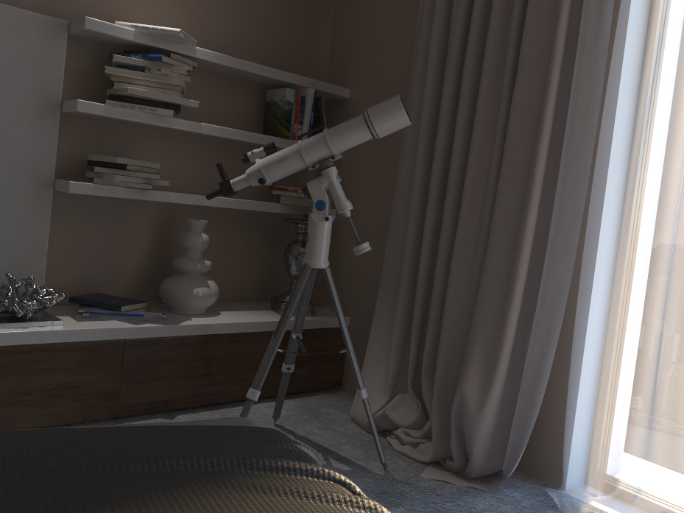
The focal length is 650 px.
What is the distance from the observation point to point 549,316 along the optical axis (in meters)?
2.28

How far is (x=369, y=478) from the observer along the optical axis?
2394mm

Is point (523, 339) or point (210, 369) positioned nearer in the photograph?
point (523, 339)

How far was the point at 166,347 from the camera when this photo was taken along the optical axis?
9.33 ft

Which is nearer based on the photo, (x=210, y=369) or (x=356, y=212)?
(x=210, y=369)

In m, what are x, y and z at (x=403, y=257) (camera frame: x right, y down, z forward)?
(0.27, 0.01, 2.86)

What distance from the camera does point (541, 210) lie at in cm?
237

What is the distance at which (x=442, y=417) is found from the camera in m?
2.54

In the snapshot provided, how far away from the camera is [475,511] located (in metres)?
2.19

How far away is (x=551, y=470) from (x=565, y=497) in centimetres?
17

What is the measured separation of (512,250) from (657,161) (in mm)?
597

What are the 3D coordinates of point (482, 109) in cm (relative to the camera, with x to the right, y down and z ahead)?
(56, -59, 254)

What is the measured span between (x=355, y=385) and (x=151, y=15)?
2.02 metres

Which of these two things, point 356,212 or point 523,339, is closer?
point 523,339

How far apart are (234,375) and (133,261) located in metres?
0.72

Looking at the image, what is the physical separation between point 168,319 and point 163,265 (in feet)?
1.31

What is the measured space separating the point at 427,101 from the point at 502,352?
3.82ft

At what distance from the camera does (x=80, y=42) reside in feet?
9.52

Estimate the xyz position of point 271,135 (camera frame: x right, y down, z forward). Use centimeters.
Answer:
(-35, -61, 335)

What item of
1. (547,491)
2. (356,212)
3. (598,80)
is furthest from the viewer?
(356,212)

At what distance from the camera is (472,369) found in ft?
7.82

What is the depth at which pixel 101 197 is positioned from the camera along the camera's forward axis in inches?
120

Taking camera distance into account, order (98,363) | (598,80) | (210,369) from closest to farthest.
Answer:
(598,80) < (98,363) < (210,369)
